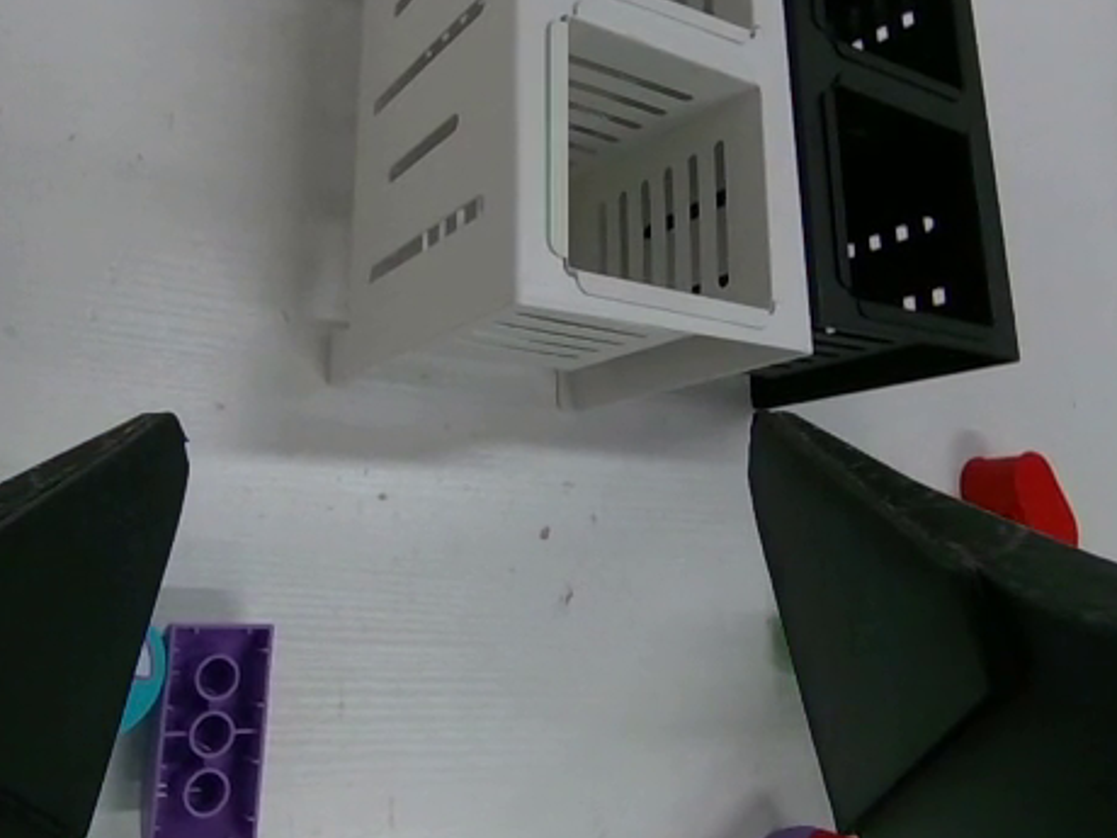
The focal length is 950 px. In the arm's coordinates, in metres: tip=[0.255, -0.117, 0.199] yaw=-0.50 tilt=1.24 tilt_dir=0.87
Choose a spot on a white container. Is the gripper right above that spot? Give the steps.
White container: at (613, 6)
Going straight down, the gripper lands at: (188, 530)
Offset right in the image ~ 0.078 m
Offset up in the image ~ 0.141 m
Image right, in the arm's axes = (cos(yaw), sin(yaw)) = (cos(-0.50), sin(-0.50)) = (0.878, -0.479)
Image up, in the arm's axes = (-sin(yaw), cos(yaw)) = (0.479, 0.878)
Move = offset right * image right + offset up * image up = 0.078 * (0.878, -0.479) + 0.141 * (0.479, 0.878) = (0.136, 0.086) m
New position = tip + move = (0.255, -0.117) + (0.136, 0.086) = (0.391, -0.031) m
Length of the move = sqrt(0.136**2 + 0.086**2) = 0.161 m
Lined up (within 0.02 m)? 0.161 >= 0.02, so no
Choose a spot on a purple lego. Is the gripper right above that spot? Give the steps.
Purple lego: at (202, 783)
Going straight down, the gripper lands at: (188, 530)
Offset right in the image ~ 0.008 m
Offset up in the image ~ -0.074 m
Image right, in the arm's axes = (cos(yaw), sin(yaw)) = (cos(-0.50), sin(-0.50)) = (0.878, -0.479)
Image up, in the arm's axes = (-sin(yaw), cos(yaw)) = (0.479, 0.878)
Move = offset right * image right + offset up * image up = 0.008 * (0.878, -0.479) + (-0.074) * (0.479, 0.878) = (-0.028, -0.069) m
New position = tip + move = (0.255, -0.117) + (-0.028, -0.069) = (0.227, -0.186) m
Length of the move = sqrt((-0.028)**2 + (-0.069)**2) = 0.074 m
Lined up (within 0.02 m)? 0.074 >= 0.02, so no
